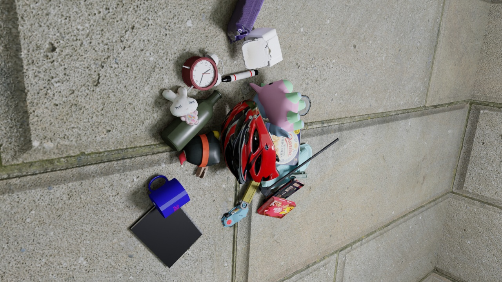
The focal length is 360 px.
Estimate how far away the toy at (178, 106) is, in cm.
96.5
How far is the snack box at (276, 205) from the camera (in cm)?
134.8
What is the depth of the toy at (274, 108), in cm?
111.2
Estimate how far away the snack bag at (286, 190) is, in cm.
132.5
